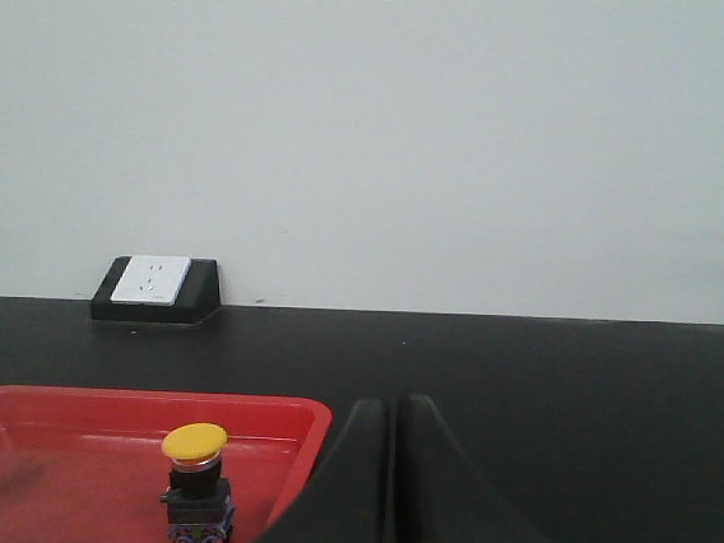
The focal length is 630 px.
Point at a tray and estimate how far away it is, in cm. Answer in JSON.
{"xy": [77, 468], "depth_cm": 49.9}
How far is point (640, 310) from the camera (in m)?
0.867
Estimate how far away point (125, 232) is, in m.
0.913
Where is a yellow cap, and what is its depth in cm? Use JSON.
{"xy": [198, 440], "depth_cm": 39.1}
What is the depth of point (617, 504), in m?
0.460
